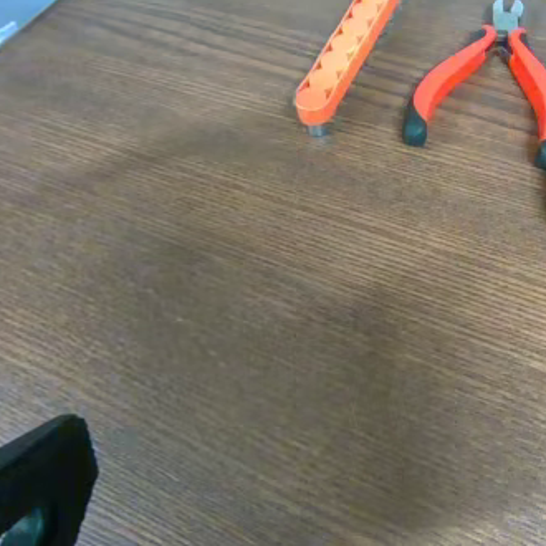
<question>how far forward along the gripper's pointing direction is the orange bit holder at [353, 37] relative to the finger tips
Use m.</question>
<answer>The along-axis distance from the fingertips to the orange bit holder at [353, 37] works out to 0.203 m.</answer>
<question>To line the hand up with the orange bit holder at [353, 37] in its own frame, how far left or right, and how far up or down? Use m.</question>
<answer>Aligning the claw with the orange bit holder at [353, 37] in the tool frame takes 0.003 m right and 0.056 m up.</answer>
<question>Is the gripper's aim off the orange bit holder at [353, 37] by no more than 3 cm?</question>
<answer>no</answer>
